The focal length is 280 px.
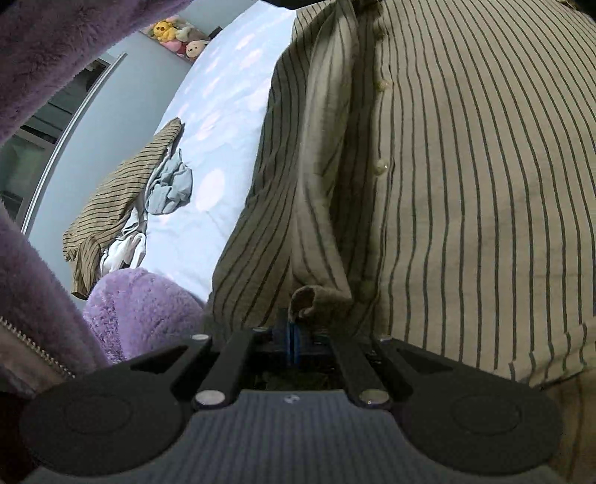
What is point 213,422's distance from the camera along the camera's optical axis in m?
0.046

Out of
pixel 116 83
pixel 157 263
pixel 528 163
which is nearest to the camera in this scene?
pixel 528 163

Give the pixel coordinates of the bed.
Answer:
[223,111]

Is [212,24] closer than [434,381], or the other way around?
[434,381]

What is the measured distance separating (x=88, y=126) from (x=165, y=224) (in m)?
1.373

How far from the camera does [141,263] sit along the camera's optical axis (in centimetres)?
43.5

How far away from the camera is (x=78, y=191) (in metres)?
1.077

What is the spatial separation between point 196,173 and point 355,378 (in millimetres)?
415

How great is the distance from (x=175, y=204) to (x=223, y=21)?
192.5cm

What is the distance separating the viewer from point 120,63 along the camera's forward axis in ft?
4.067

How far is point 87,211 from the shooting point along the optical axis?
47.4cm

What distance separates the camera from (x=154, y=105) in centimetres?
148.2

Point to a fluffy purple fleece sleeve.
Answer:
(44, 48)

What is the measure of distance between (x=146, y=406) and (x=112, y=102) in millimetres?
1890

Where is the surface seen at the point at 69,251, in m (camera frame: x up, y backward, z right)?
(-0.001, -0.461, -0.508)

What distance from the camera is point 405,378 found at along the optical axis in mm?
61

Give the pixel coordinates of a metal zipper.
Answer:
(35, 348)

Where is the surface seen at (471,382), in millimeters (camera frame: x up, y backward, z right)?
(-34, -55, 44)

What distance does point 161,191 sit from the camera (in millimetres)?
433

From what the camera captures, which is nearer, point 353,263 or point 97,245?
point 353,263
